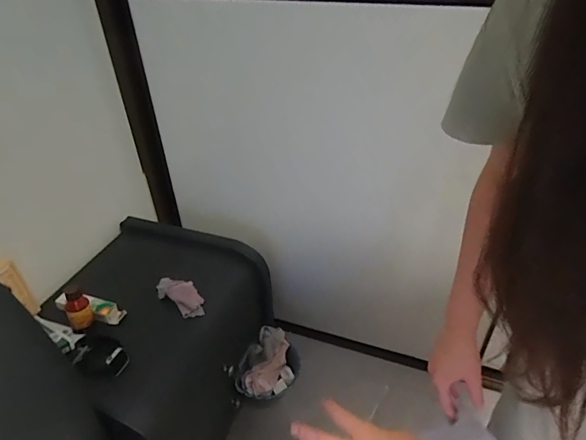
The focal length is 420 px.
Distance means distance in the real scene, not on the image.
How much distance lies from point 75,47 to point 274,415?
1.114 meters

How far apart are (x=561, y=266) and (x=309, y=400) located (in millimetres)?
1206

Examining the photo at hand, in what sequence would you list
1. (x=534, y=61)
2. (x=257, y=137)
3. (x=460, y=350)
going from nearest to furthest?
(x=534, y=61) → (x=460, y=350) → (x=257, y=137)

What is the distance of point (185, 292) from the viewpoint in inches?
35.19

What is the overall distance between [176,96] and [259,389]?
808 millimetres

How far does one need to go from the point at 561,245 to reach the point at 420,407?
1.162m

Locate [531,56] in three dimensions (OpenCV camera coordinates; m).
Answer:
(0.137, -0.093, 0.238)

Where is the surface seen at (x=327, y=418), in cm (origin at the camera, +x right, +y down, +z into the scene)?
(10.4, 60.6, 127.0)

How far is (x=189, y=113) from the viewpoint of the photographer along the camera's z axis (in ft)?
4.110

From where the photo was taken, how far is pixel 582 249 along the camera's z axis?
0.253m

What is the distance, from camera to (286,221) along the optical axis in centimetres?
189.0

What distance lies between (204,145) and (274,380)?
0.804m

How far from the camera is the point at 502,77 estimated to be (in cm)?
26.8

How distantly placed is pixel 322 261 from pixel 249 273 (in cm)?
31.5

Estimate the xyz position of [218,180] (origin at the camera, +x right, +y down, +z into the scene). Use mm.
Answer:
(-287, -154, 1607)

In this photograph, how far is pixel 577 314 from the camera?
24.9 centimetres

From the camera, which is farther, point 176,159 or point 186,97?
point 176,159

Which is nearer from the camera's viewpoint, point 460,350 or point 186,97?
point 460,350

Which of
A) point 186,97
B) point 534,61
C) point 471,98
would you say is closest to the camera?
point 534,61

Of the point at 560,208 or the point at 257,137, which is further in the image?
the point at 257,137

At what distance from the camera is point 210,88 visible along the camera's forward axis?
1.210 metres

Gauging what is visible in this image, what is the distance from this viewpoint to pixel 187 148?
4.533 ft

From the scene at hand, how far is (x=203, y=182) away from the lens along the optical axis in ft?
5.079
